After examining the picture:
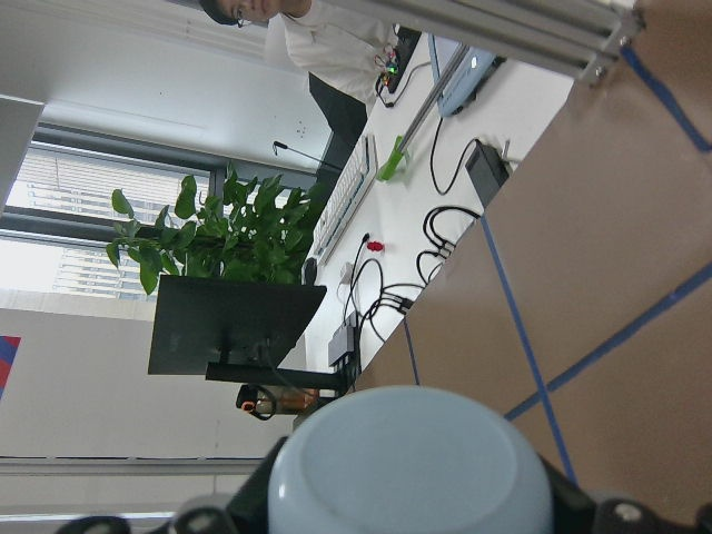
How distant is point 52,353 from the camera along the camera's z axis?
2374 millimetres

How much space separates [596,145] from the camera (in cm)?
48.7

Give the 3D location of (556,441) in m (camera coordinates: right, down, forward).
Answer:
(0.188, 0.165, 0.491)

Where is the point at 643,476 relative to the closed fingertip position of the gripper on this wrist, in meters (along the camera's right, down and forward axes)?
(0.210, 0.105, 0.240)

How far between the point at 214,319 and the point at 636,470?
832 millimetres

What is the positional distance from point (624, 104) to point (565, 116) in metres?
0.073

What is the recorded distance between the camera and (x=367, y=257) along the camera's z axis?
3.967 ft

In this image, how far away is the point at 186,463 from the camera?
1.244m

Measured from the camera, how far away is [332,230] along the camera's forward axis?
1.442 m

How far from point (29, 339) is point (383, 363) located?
7.111 ft

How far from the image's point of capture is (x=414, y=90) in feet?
3.516

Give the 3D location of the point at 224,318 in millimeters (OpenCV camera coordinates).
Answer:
(-275, 106, 1060)

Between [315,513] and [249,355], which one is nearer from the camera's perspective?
[315,513]

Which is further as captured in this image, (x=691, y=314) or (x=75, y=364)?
(x=75, y=364)

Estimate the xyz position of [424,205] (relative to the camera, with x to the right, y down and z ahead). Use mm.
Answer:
(124, -116, 974)

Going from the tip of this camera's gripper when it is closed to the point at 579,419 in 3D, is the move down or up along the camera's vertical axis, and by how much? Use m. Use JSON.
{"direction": "down", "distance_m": 0.081}

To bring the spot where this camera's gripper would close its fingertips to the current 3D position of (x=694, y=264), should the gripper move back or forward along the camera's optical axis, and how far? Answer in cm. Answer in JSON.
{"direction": "forward", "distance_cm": 22.4}

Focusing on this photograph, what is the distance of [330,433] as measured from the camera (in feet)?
0.416

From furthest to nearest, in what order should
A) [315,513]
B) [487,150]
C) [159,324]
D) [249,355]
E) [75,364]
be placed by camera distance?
[75,364] → [249,355] → [159,324] → [487,150] → [315,513]

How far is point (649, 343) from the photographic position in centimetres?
41.2

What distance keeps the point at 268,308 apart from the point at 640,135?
76.9 centimetres

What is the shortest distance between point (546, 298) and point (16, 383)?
244.4 centimetres

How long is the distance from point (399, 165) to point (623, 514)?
40.68 inches

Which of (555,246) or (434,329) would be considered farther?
(434,329)

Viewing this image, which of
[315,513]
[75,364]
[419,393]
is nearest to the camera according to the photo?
[315,513]

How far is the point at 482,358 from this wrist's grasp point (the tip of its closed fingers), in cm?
48.2

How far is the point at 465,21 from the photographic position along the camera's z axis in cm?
41.7
